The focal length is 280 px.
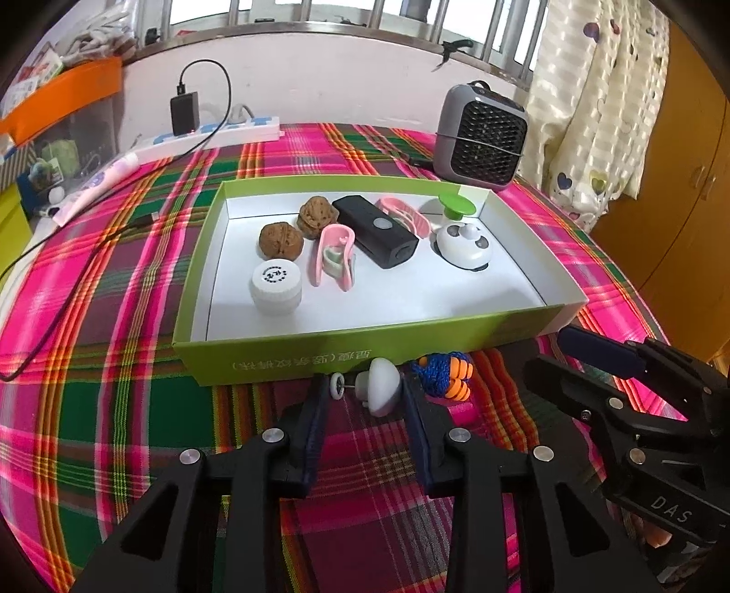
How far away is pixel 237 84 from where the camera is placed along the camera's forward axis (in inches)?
14.09

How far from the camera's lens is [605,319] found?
199 mm

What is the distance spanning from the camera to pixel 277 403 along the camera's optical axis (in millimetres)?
118

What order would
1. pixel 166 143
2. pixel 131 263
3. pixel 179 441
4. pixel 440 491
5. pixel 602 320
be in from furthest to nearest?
pixel 166 143 → pixel 602 320 → pixel 131 263 → pixel 179 441 → pixel 440 491

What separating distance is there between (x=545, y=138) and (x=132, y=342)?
2.800 ft

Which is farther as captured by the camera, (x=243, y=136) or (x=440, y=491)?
(x=243, y=136)

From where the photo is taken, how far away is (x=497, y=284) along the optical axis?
19.4cm

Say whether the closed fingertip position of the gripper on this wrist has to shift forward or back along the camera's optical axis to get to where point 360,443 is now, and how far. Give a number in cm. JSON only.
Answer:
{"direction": "back", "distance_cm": 1.8}

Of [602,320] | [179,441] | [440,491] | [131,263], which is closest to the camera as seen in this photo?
[440,491]

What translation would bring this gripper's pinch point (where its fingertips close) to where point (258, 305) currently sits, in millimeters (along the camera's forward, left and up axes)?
(11, 56, 37)

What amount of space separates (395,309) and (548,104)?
28.77 inches

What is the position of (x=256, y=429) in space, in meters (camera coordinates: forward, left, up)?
(0.108, 0.047, -0.052)

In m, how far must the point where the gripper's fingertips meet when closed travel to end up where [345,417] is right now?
0.02

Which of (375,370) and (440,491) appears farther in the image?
(375,370)

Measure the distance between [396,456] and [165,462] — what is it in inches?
4.13

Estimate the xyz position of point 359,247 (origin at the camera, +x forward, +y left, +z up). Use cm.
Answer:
(19.3, 0.4, 4.3)

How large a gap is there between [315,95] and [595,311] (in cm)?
57.0

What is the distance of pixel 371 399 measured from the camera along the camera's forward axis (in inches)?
4.21

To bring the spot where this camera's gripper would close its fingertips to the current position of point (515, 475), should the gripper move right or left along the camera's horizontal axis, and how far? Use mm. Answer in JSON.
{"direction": "right", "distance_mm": 42}

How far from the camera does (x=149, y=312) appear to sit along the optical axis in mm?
133

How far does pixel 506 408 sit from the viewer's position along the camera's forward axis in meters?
0.13

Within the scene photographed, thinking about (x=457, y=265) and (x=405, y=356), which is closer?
(x=405, y=356)

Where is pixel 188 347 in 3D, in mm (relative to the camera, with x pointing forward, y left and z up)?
(87, 65, -14)

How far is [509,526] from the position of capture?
0.09 m

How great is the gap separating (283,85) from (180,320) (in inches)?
20.83

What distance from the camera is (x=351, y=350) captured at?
0.11 meters

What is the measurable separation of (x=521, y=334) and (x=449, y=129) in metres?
0.24
